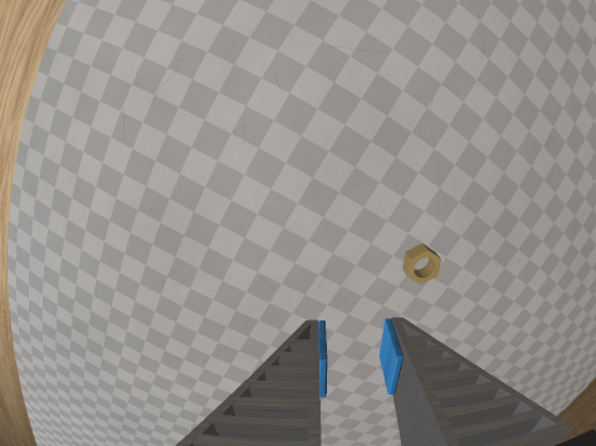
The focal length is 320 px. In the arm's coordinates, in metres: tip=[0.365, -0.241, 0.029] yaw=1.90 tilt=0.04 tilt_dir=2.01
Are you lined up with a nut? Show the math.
Nut: at (426, 269)
Spot straight below the gripper: (335, 261)
Offset right in the image ≈ 0.045 m
Offset up in the image ≈ -0.005 m
Image right, in the arm's axes = (cos(yaw), sin(yaw)) = (cos(1.90), sin(1.90)) = (-0.323, 0.946)
Image up, in the arm's axes = (-sin(yaw), cos(yaw)) = (-0.946, -0.323)
Move = offset right × image right + offset up × image up = 0.045 × (-0.323, 0.946) + (-0.005) × (-0.946, -0.323) = (-0.010, 0.044) m
New position = tip + move = (0.365, -0.241) + (-0.010, 0.044) = (0.355, -0.197) m
Distance to move = √((-0.010)² + 0.044²) = 0.045 m
Lined up (within 0.02 m)? 0.045 ≥ 0.02, so no
